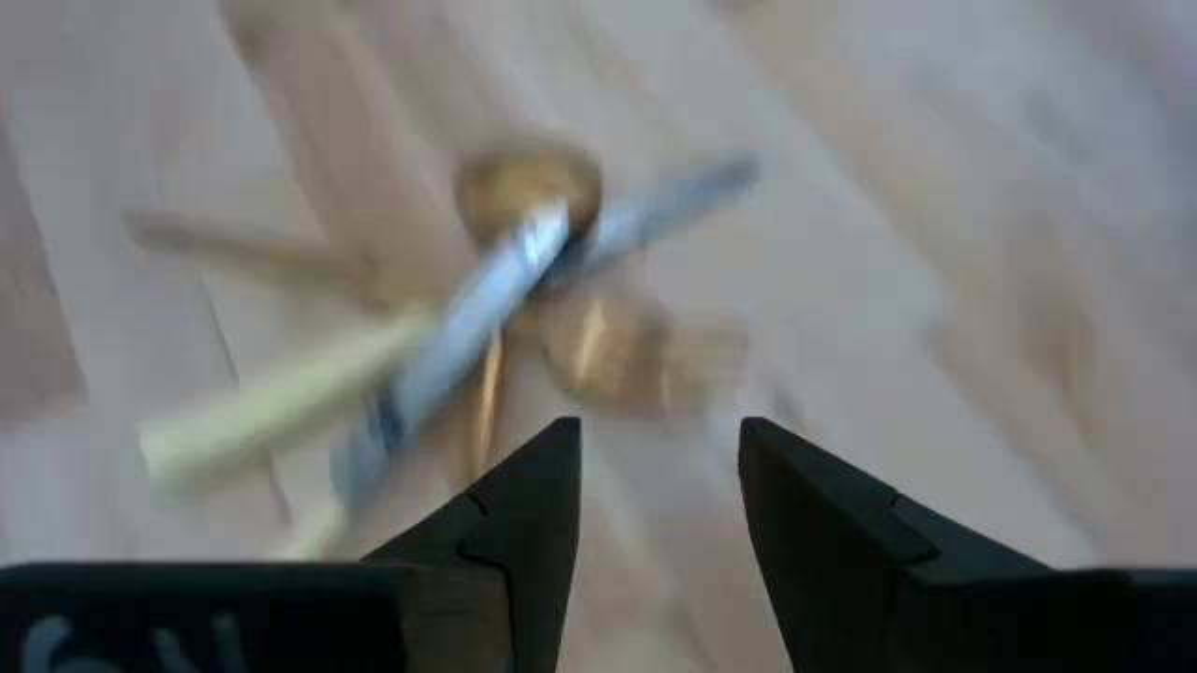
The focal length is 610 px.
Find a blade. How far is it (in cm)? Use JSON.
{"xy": [492, 292], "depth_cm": 18.1}
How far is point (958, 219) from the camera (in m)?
0.210
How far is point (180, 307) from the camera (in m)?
0.202
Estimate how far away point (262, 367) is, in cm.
19.4
